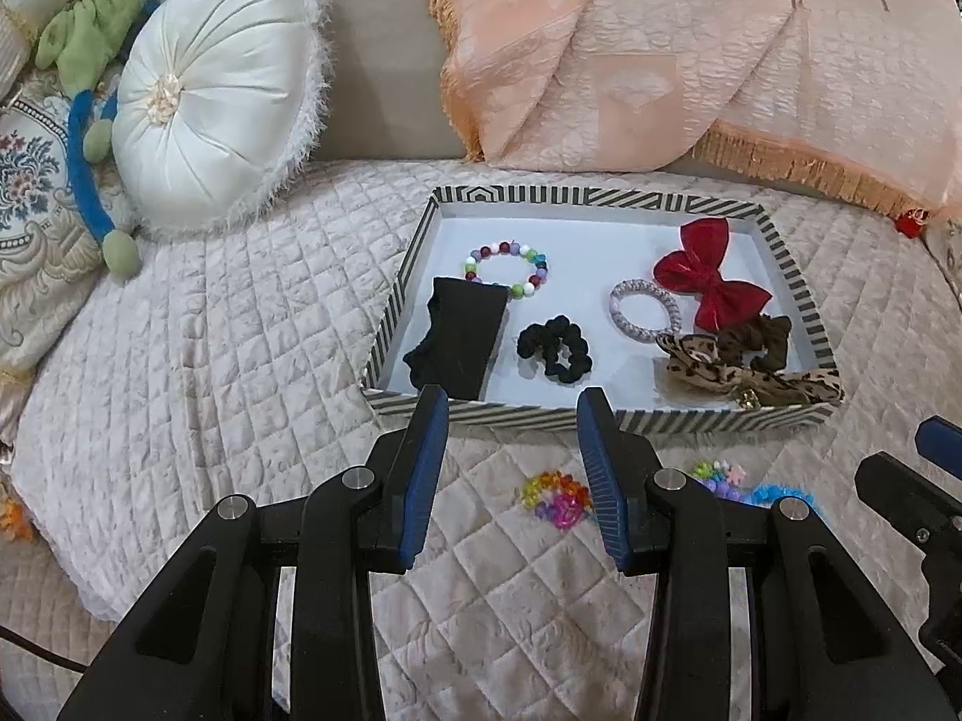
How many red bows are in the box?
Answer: There is one red bow in the box.
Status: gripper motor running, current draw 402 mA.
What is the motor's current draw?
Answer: 402 mA
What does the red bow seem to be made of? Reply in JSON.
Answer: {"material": "fabric"}
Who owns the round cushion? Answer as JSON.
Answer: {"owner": null, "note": "can't tell from the photo"}
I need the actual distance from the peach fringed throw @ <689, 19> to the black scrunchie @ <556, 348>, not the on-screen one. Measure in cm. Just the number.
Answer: 36.8
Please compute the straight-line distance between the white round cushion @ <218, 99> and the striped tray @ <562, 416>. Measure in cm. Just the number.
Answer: 48.2
